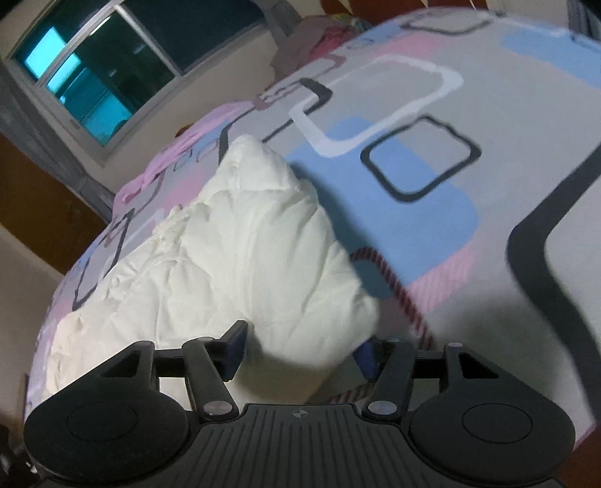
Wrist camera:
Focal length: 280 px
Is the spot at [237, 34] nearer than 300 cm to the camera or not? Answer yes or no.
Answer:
Yes
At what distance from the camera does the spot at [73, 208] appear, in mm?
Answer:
1704
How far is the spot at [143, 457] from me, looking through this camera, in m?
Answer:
0.036
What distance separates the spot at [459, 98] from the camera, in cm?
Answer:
28.3
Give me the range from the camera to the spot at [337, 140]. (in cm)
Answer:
35.7
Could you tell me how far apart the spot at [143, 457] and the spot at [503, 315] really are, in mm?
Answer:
199
